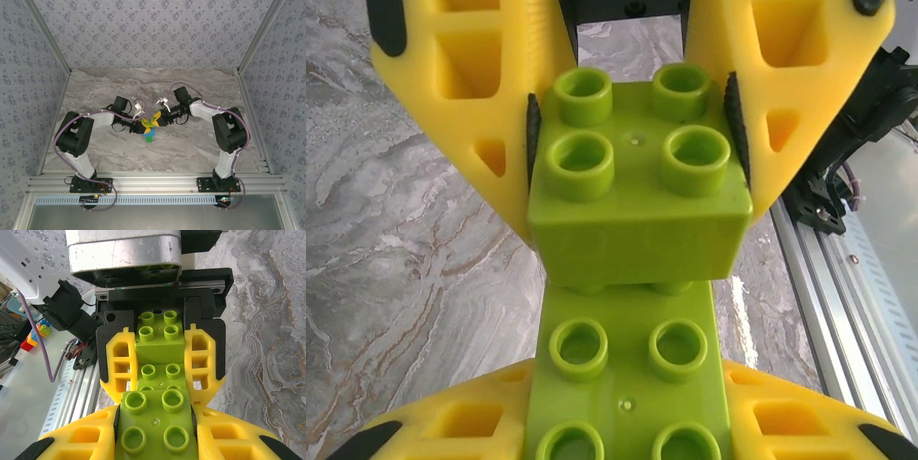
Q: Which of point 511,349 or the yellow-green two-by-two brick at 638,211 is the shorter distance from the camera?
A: Between point 511,349 and the yellow-green two-by-two brick at 638,211, the lens is nearest to the yellow-green two-by-two brick at 638,211.
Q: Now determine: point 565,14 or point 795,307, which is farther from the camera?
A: Comparing how far point 565,14 and point 795,307 are from the camera, the farther is point 795,307.
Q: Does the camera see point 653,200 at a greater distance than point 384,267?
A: No
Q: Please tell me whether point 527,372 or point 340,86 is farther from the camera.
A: Of the two, point 527,372 and point 340,86, the farther is point 340,86.
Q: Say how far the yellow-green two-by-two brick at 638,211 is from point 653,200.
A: Straight-line distance, the yellow-green two-by-two brick at 638,211 to point 653,200: 0.3 cm.
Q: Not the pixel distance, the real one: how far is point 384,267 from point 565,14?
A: In the real scene, point 384,267 and point 565,14 are separated by 13.3 cm, point to point.
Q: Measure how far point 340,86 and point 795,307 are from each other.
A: distance from point 340,86 to point 795,307 is roughly 32.5 cm
